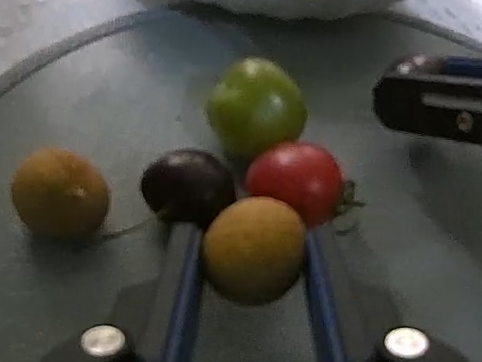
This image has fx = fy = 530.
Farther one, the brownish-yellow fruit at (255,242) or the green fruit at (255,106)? the green fruit
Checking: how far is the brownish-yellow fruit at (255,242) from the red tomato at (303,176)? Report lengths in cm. about 3.6 centimetres
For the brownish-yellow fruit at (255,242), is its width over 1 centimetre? yes
